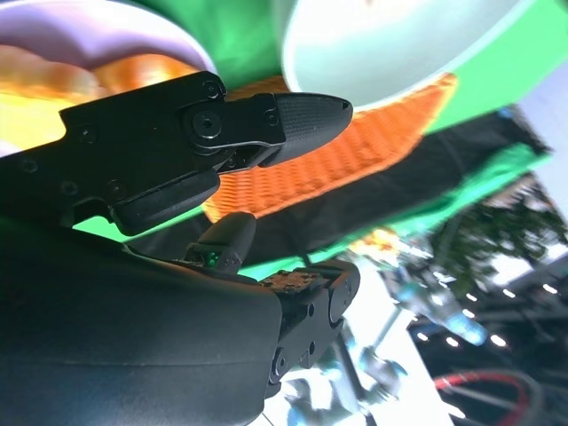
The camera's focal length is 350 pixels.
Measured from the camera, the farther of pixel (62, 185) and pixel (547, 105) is pixel (547, 105).
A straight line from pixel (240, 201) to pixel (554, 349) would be 542.0 cm long.
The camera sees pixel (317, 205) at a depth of 99.2 cm.
